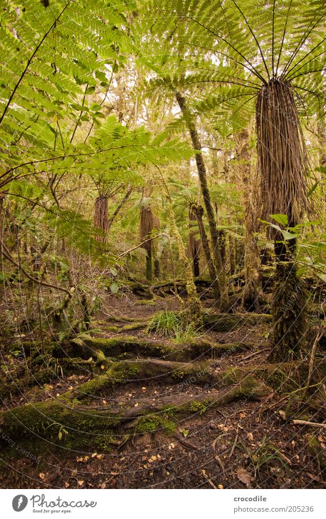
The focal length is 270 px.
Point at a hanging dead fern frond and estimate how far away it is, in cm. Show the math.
Position in the image: (281, 153)
Edges: (274, 79), (288, 225)
Span in pixels = √((288 - 274)² + (225 - 79)²) = 147 px
Physical span ≈ 108.6 cm
Distance from the camera = focal length × physical span / span in pixels = 270 × 108.6 / 147 = 199.5 cm
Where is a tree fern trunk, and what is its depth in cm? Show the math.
Position in the image: (207, 203)
Edges: (179, 93), (227, 308)
Span in pixels = √((227 - 179)² + (308 - 93)²) = 220 px
Physical span ≈ 318.1 cm
Distance from the camera = focal length × physical span / span in pixels = 270 × 318.1 / 220 = 390.4 cm
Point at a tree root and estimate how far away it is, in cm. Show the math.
Position in the image: (156, 349)
Edges: (66, 349), (248, 349)
Span in pixels = 248 - 66 = 182 px
Physical span ≈ 206.3 cm
Distance from the camera = focal length × physical span / span in pixels = 270 × 206.3 / 182 = 306.0 cm
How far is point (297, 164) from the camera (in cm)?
195.6
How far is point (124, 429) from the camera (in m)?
2.09
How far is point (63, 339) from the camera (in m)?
2.86
